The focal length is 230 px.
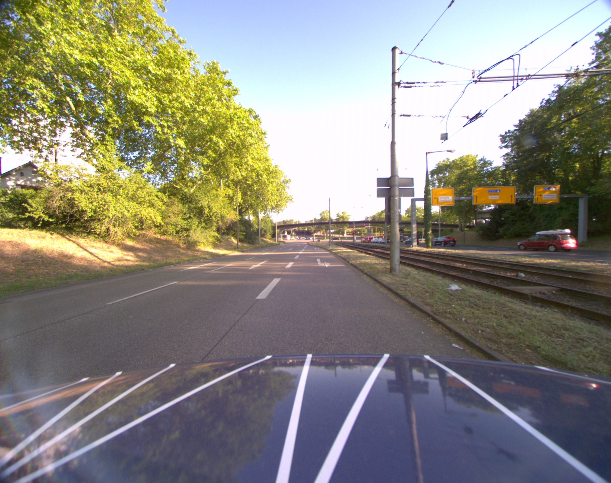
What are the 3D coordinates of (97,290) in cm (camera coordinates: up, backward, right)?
(-179, -847, -759)

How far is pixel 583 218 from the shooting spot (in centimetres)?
2466

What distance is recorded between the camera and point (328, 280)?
872cm

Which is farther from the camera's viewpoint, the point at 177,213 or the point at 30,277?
the point at 177,213

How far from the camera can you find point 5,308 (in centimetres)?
654

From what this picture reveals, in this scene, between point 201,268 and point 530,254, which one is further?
point 530,254

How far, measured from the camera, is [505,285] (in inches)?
288

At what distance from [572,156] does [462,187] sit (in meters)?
19.6

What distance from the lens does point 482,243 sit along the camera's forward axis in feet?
130

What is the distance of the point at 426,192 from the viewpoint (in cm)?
2285

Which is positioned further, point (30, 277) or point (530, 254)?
point (530, 254)

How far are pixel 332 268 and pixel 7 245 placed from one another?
1589 cm

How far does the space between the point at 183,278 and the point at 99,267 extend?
19.5 feet

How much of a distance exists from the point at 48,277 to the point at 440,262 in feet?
63.4

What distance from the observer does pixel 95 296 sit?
742 cm

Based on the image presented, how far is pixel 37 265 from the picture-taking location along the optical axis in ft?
35.2

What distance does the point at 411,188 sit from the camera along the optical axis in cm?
829

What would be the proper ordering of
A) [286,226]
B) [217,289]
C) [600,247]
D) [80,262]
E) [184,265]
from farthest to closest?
[286,226] → [600,247] → [184,265] → [80,262] → [217,289]

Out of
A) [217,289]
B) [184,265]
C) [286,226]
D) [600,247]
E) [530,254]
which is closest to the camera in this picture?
[217,289]

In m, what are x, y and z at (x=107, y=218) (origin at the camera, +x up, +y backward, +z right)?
(1.57, -15.82, -13.54)

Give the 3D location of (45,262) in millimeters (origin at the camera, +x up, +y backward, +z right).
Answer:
(-992, -11243, -12531)

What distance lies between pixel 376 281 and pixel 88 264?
14966mm

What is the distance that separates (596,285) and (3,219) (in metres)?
30.5
